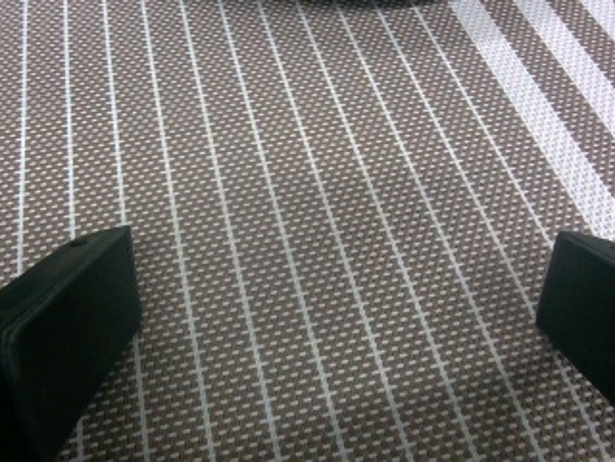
1. Tell me how far into the scene the surface at [319, 201] sits, measured from the camera.
about 0.109 meters
2. Depth to the surface at [608, 420], please.
about 0.088 meters
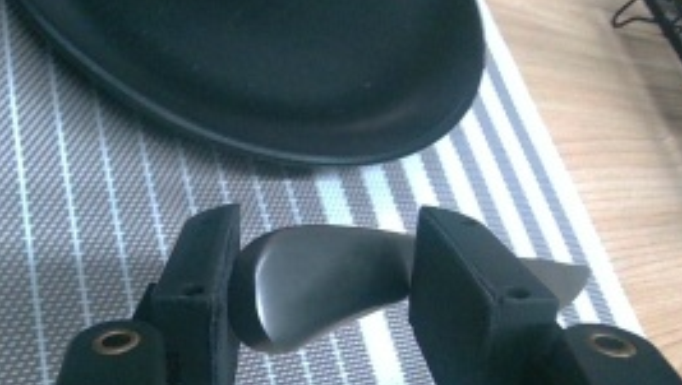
3. Tell me how far into the scene the surface at [624, 108] sits, measured from the camera.
about 0.362 meters
4. Depth to the surface at [274, 253], please.
about 0.096 meters
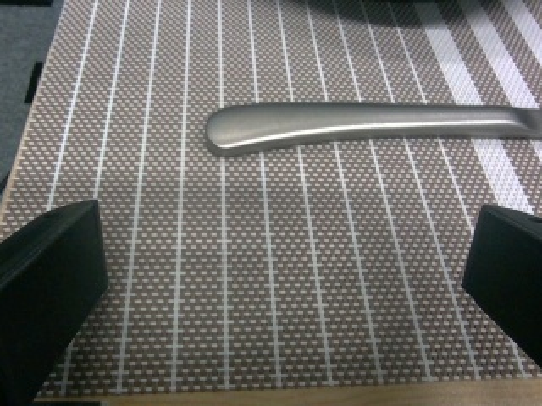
5. Tell me how far into the scene the surface at [320, 307] sits, measured from the camera.
about 0.100 meters
6. Depth to the surface at [27, 285], please.
about 0.057 meters
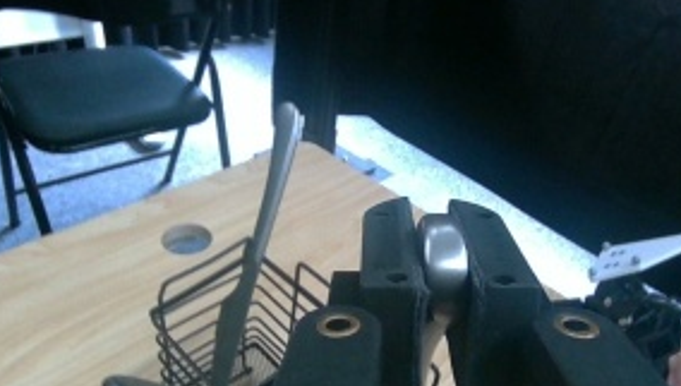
7. Tell me how far into the scene the surface at [332, 75] sits, measured from the camera.
about 1.590 meters
8. Depth to the surface at [487, 159], please.
about 1.473 meters
